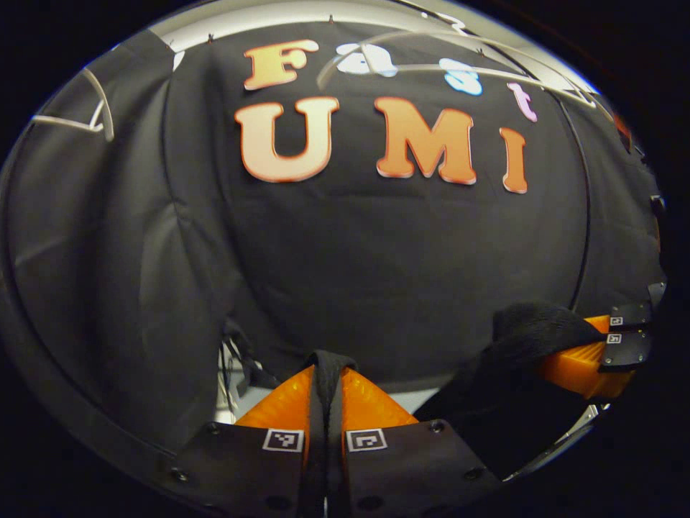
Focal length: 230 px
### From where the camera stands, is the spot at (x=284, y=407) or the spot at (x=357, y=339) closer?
the spot at (x=284, y=407)

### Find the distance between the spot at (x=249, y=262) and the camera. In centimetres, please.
around 80.5cm

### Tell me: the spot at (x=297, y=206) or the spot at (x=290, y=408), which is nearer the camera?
the spot at (x=290, y=408)

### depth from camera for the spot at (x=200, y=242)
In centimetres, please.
around 71.2cm

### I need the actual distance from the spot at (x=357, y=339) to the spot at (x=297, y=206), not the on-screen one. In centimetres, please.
around 60.3cm

